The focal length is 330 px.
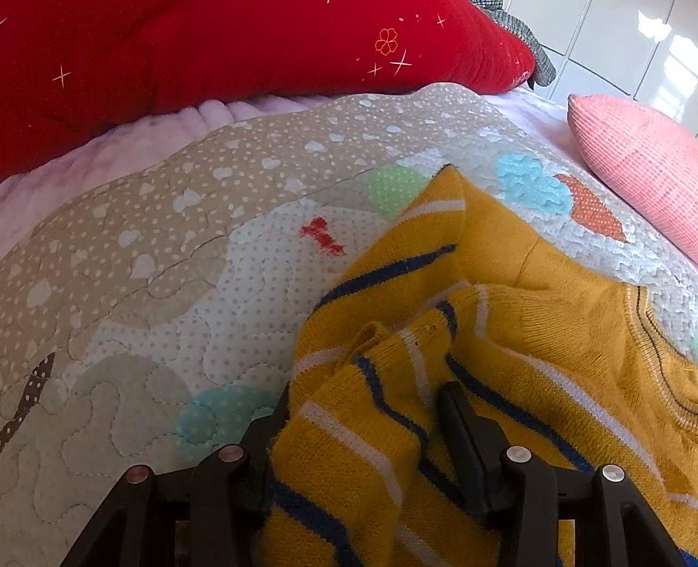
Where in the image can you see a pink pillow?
(670, 187)

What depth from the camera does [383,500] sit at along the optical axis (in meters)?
0.07

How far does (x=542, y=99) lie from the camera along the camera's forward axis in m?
0.82

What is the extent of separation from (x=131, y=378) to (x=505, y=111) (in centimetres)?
68.3

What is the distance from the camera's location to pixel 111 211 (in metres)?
0.15

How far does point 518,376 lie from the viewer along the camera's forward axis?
10.3cm

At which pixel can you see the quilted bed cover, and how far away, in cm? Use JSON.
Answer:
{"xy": [136, 284], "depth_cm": 12.8}

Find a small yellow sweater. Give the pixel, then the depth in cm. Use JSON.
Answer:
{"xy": [568, 322], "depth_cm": 13.7}

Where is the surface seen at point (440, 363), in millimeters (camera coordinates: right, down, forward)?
(31, 27, 105)

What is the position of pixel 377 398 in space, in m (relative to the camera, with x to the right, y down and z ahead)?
(0.008, 0.032, 0.087)

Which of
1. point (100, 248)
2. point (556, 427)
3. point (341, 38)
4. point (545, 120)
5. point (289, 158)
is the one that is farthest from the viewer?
point (545, 120)

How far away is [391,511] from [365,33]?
36.5 centimetres

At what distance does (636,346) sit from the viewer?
140 mm

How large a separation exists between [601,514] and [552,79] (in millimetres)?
1380

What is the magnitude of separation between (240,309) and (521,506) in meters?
0.12

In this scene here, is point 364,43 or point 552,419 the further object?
point 364,43

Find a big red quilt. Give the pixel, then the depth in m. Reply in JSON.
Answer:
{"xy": [217, 41], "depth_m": 0.214}

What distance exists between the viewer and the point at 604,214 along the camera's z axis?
0.873 feet

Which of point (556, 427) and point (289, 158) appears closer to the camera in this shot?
point (556, 427)

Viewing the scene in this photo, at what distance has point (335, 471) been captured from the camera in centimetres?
6.9

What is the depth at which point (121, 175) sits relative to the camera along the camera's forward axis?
187 mm
